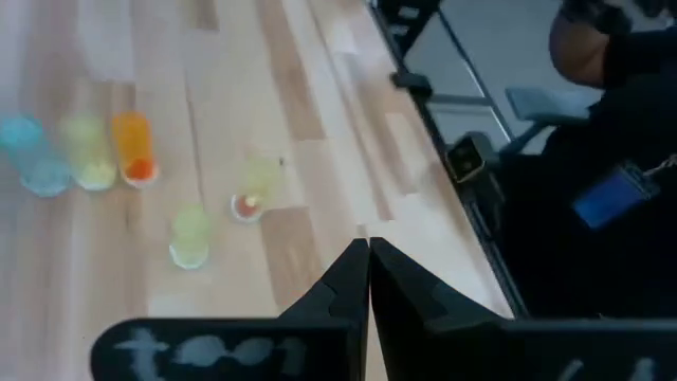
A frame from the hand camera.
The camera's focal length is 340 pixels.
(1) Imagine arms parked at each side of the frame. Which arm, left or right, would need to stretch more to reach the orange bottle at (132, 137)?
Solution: right
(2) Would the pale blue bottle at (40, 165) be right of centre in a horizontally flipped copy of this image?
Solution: yes
